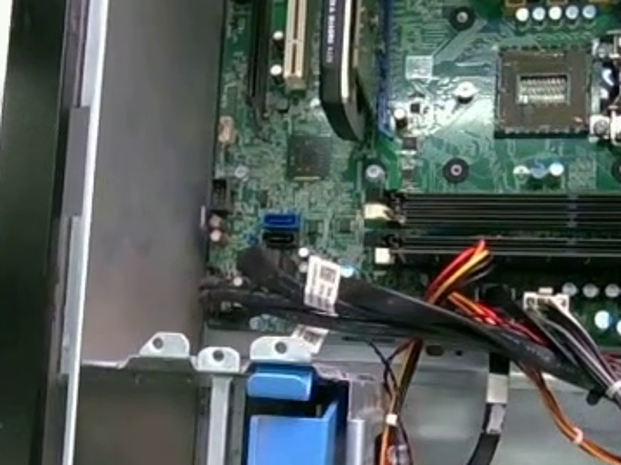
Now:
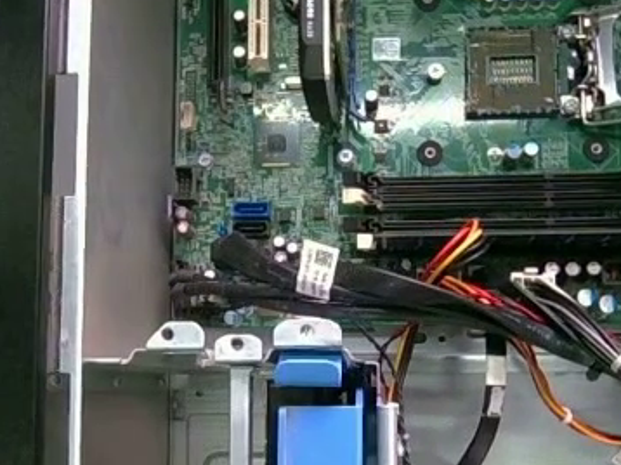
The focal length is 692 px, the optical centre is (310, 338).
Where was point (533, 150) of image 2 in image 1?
[558, 170]
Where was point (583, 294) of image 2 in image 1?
[601, 316]
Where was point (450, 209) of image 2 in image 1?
[470, 226]
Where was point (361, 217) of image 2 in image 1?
[382, 232]
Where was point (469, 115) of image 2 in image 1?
[497, 134]
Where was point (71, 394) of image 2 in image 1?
[69, 393]
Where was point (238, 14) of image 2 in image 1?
[277, 34]
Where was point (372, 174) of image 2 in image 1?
[395, 190]
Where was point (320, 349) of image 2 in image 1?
[291, 364]
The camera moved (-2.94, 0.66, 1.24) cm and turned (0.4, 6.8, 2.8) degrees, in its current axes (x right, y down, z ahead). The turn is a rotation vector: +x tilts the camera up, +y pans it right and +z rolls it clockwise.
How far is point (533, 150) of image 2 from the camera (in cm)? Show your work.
Same point in image 1: (558, 170)
Lens distortion: small
With the camera's turn undone = (558, 170) rotated by (-0.4, -6.8, -2.8) degrees = (460, 171)
Parallax in x = 460 - 533 = -73 px
Pixels from centre = 460 - 310 = 150 px
Depth = (focal length * move right - pixels from centre * move ahead) / parallax = (692 * (-2.94) - 150 * 1.24) / (-73) = (-2034.48 - 186) / (-73) = -2220.48 / (-73) = 30.4 cm
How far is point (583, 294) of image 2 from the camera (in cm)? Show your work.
Same point in image 1: (601, 316)
Lens distortion: small
With the camera's turn undone = (601, 316) rotated by (-0.4, -6.8, -2.8) degrees = (507, 310)
Parallax in x = 507 - 583 = -76 px
Pixels from centre = 507 - 310 = 197 px
Depth = (focal length * move right - pixels from centre * move ahead) / parallax = (692 * (-2.94) - 197 * 1.24) / (-76) = (-2034.48 - 244.28) / (-76) = -2278.76 / (-76) = 30.0 cm
